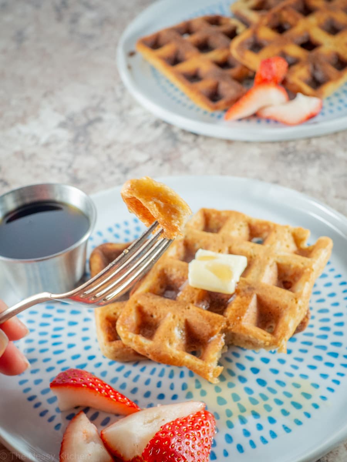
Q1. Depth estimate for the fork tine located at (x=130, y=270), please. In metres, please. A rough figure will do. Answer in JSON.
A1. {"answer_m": 0.36}

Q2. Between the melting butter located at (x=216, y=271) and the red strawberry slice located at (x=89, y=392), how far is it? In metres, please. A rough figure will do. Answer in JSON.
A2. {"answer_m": 0.08}

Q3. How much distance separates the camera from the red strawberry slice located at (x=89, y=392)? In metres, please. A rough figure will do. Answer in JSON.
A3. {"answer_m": 0.36}

